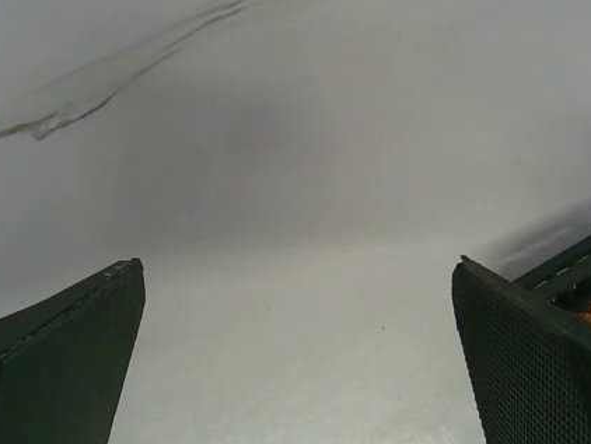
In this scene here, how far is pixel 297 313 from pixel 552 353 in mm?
134

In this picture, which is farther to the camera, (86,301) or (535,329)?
(86,301)

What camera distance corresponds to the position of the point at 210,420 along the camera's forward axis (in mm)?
208

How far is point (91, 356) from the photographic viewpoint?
0.12 m

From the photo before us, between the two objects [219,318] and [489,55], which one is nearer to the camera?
[219,318]

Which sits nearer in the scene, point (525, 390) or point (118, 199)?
point (525, 390)

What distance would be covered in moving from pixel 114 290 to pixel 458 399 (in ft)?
0.54

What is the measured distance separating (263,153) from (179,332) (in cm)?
7.5

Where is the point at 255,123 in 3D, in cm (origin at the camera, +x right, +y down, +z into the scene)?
(-1.6, -3.8, 21.3)

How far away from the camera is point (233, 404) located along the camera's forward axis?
210mm

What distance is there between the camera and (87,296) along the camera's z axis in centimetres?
11.8

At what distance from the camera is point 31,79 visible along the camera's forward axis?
192mm

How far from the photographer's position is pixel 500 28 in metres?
0.24

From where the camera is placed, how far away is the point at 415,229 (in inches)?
9.08

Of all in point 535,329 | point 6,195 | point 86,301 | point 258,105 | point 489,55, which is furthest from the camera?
point 489,55

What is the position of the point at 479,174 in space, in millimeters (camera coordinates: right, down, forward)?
(81, -21, 240)

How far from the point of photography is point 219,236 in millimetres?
209

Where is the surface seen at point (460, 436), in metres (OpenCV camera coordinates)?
(0.070, 0.091, 0.235)

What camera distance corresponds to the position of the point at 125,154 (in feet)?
0.66

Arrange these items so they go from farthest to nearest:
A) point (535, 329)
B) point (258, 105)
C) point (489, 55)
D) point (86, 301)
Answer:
point (489, 55), point (258, 105), point (86, 301), point (535, 329)

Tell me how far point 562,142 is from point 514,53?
47mm

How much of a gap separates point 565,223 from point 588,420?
194mm

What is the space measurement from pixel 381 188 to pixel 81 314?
0.467 ft
